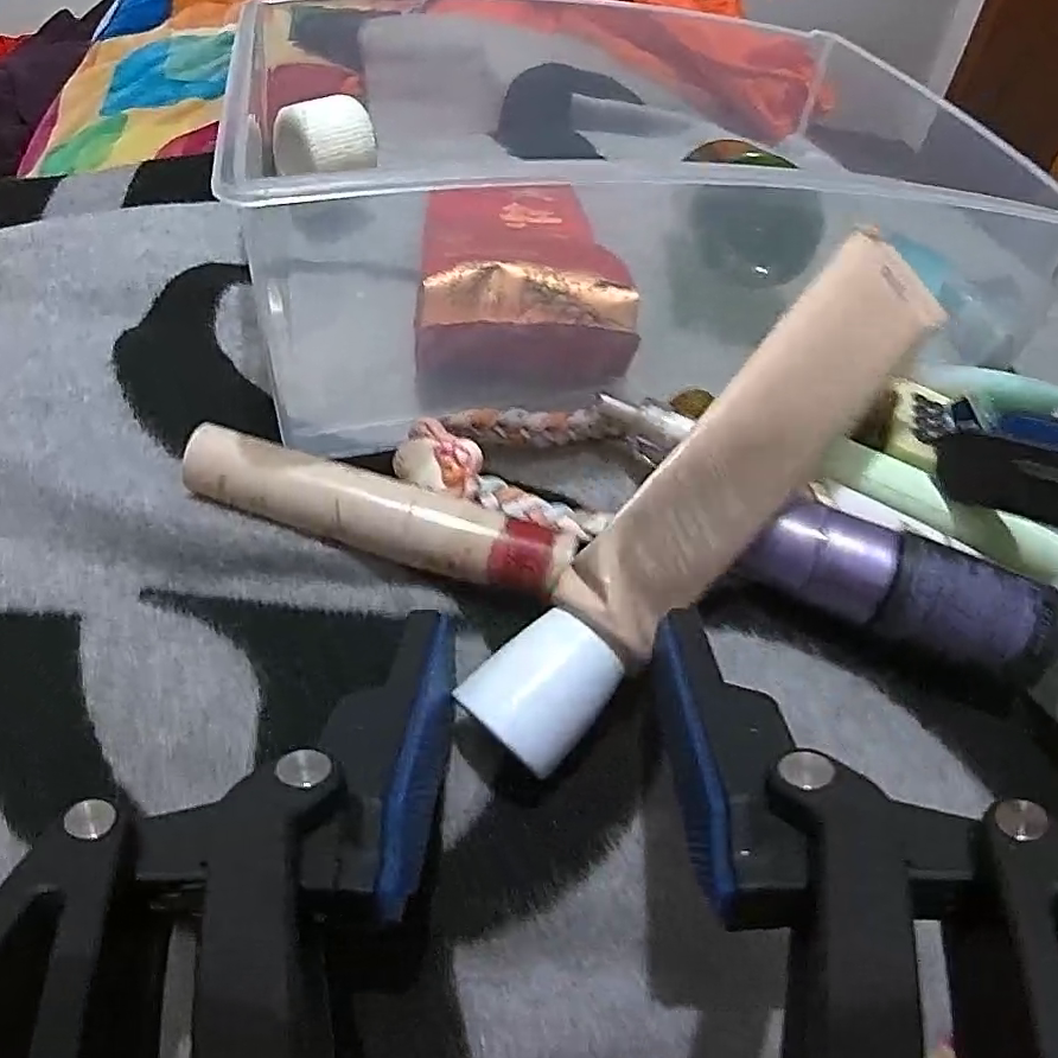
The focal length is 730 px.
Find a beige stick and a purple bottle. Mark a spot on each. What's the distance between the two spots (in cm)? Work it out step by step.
Beige stick: pixel (369, 504), depth: about 14.0 cm
Purple bottle: pixel (903, 579), depth: about 13.6 cm
Offset in the image plane: about 10.8 cm
Depth offset = 14.0 - 13.6 = 0.4 cm
Total distance = sqrt(offset in the image plane^2 + depth offset^2) = sqrt(10.8^2 + 0.4^2) = 10.8 cm
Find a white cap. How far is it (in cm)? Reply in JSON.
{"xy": [547, 706], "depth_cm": 11.0}
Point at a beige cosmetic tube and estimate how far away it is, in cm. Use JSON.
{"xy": [749, 466], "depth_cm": 13.3}
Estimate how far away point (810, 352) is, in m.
0.135
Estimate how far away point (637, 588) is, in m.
0.128
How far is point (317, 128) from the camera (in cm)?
21.5
